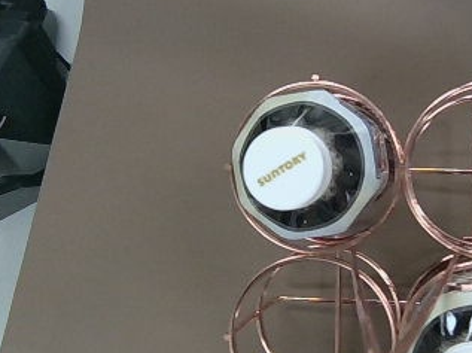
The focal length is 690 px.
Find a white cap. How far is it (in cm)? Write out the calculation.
Pixel: (288, 163)
Opposite edges: (241, 167), (331, 167)
Size in the image = 331 - 241 = 90 px
Physical size: about 3.8 cm
Depth = focal length * physical size / size in the image = 690 * 3.8 / 90 = 29.1 cm
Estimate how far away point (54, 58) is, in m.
0.555
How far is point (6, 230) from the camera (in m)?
0.589
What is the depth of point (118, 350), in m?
0.487
